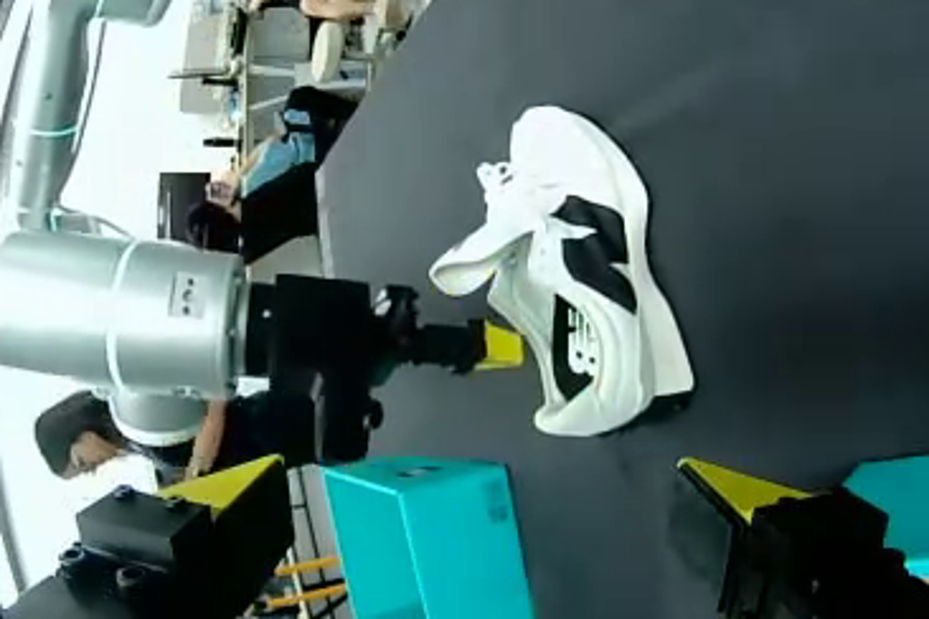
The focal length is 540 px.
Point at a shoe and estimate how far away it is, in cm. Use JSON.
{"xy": [557, 247], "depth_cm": 39.3}
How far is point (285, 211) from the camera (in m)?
2.287
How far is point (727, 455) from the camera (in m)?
0.360
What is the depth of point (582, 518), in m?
0.499
